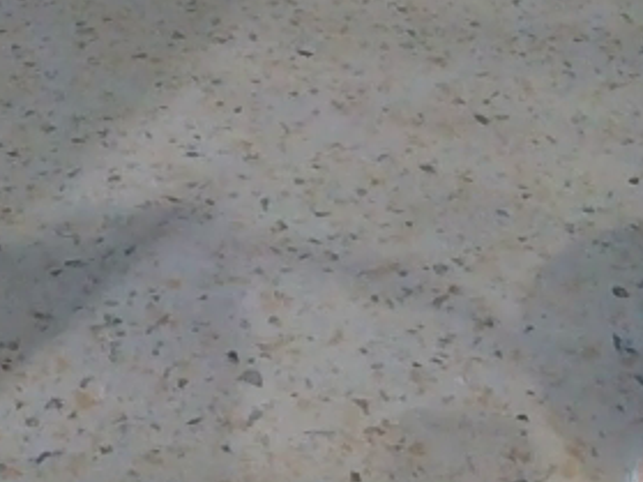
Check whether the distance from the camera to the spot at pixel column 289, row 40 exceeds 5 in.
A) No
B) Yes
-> B
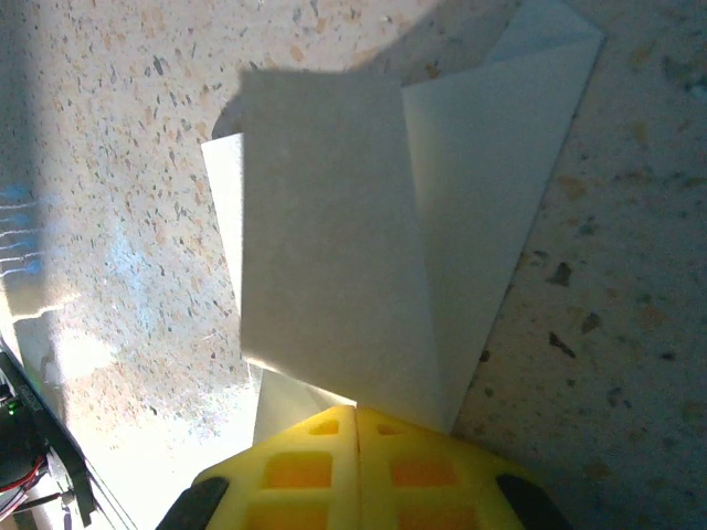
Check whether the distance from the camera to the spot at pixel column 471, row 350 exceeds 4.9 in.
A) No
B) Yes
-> A
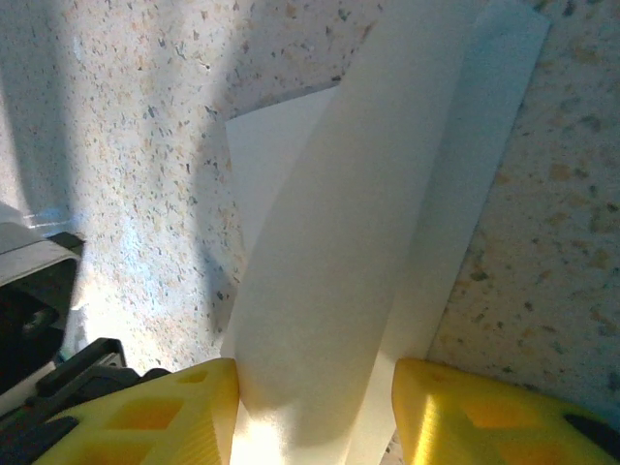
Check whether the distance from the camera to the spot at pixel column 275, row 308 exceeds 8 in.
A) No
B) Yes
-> A
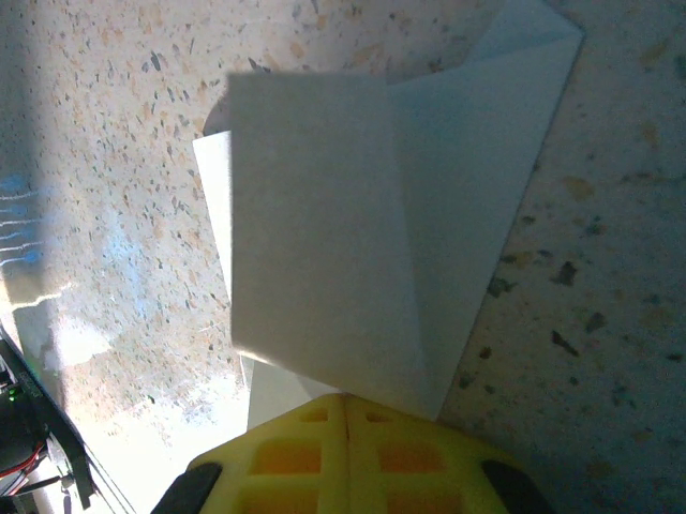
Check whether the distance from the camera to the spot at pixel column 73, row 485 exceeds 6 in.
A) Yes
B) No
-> A
